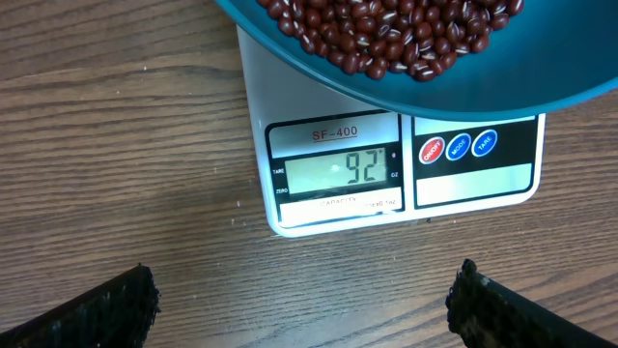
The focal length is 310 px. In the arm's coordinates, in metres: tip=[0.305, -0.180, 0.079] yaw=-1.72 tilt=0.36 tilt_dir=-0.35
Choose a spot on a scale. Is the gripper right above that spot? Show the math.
Scale: pixel (365, 165)
Where the gripper would land: (297, 224)
Gap right in the image ≈ 0.035 m
Gap up in the image ≈ 0.032 m
Image right, in the arm's axes = (cos(yaw), sin(yaw)) = (cos(-1.72), sin(-1.72)) = (-0.149, -0.989)
Image up, in the arm's axes = (-sin(yaw), cos(yaw)) = (0.989, -0.149)
Move = gap right · image right + gap up · image up = 0.035 · (-0.149, -0.989) + 0.032 · (0.989, -0.149) = (0.026, -0.039) m
Goal = tip + move = (0.305, -0.180) + (0.026, -0.039) = (0.331, -0.219) m
Length of the move = √(0.026² + (-0.039)²) = 0.047 m
Lined up (within 0.02 m)? 0.047 ≥ 0.02, so no
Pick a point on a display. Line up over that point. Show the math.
Display: pixel (344, 169)
Where the gripper would land: (297, 224)
Gap right in the image ≈ 0.024 m
Gap up in the image ≈ 0.030 m
Image right, in the arm's axes = (cos(yaw), sin(yaw)) = (cos(-1.72), sin(-1.72)) = (-0.149, -0.989)
Image up, in the arm's axes = (-sin(yaw), cos(yaw)) = (0.989, -0.149)
Move = gap right · image right + gap up · image up = 0.024 · (-0.149, -0.989) + 0.030 · (0.989, -0.149) = (0.026, -0.028) m
Goal = tip + move = (0.305, -0.180) + (0.026, -0.028) = (0.331, -0.208) m
Length of the move = √(0.026² + (-0.028)²) = 0.038 m
Lined up to begin with (within 0.02 m)? 0.038 ≥ 0.02, so no
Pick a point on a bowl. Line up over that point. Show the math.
Bowl: pixel (546, 67)
Where the gripper would land: (297, 224)
Gap right in the image ≈ 0.079 m
Gap up in the image ≈ 0.069 m
Image right, in the arm's axes = (cos(yaw), sin(yaw)) = (cos(-1.72), sin(-1.72)) = (-0.149, -0.989)
Image up, in the arm's axes = (-sin(yaw), cos(yaw)) = (0.989, -0.149)
Move = gap right · image right + gap up · image up = 0.079 · (-0.149, -0.989) + 0.069 · (0.989, -0.149) = (0.056, -0.088) m
Goal = tip + move = (0.305, -0.180) + (0.056, -0.088) = (0.361, -0.268) m
Length of the move = √(0.056² + (-0.088)²) = 0.104 m
Lined up to begin with (within 0.02 m)? 0.104 ≥ 0.02, so no
